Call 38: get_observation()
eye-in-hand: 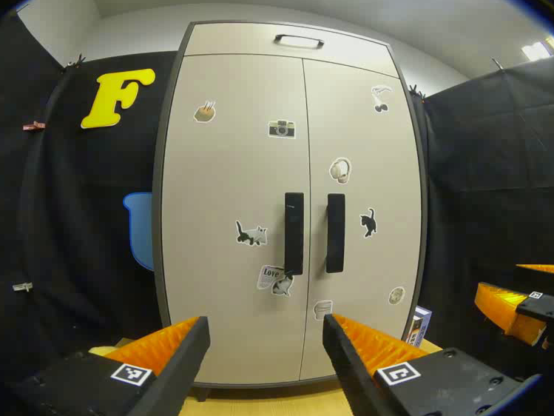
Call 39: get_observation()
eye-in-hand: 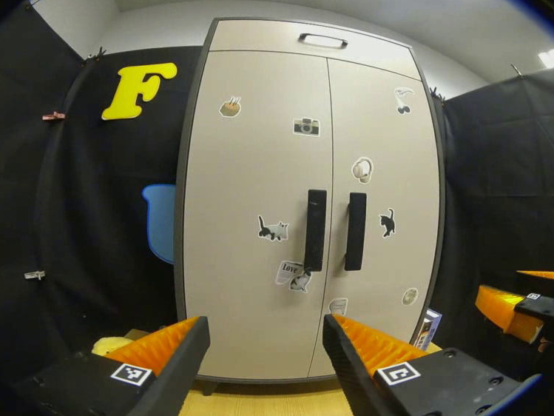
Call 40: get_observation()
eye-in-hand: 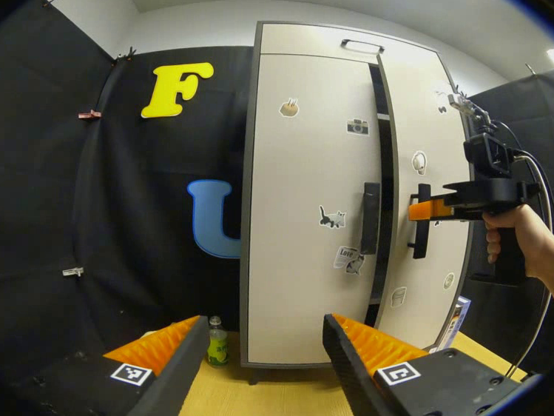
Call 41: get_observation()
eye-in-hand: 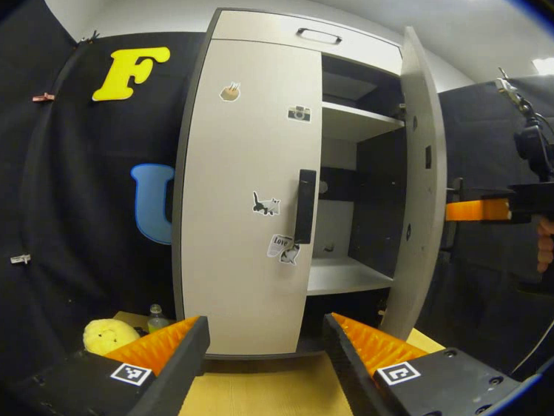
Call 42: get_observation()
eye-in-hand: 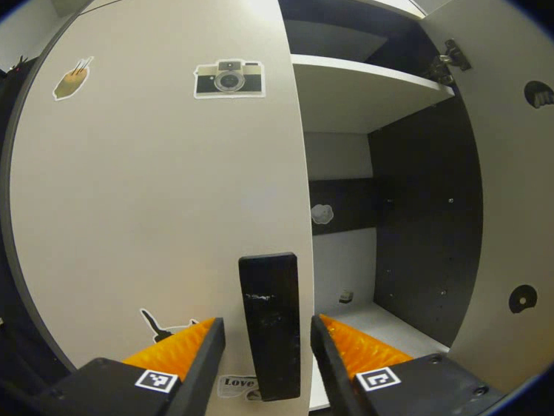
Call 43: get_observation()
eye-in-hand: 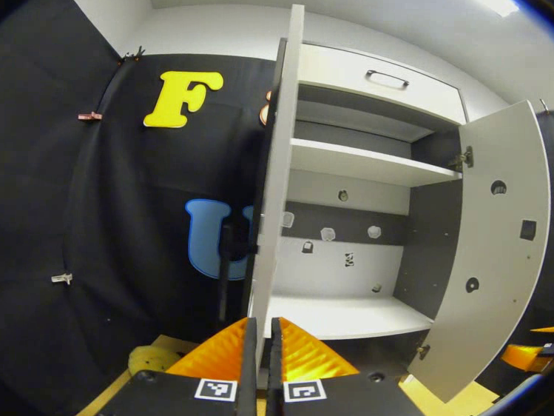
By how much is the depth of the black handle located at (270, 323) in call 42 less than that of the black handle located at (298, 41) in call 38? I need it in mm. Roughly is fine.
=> 293
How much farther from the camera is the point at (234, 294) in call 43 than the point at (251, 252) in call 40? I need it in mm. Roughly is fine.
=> 339
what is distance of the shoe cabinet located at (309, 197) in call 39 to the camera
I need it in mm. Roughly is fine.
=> 369
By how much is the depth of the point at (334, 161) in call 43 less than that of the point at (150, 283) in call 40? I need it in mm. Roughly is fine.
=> 291
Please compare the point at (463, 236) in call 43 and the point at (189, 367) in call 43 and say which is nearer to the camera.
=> point at (189, 367) in call 43
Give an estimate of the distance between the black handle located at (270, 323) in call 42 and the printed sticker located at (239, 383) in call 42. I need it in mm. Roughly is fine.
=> 117
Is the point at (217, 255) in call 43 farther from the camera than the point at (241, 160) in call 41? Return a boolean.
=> True
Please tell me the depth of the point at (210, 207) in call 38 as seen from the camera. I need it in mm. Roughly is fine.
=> 376
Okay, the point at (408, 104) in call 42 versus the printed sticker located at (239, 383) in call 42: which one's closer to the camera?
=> printed sticker located at (239, 383) in call 42
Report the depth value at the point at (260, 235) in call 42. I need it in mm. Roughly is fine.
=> 153
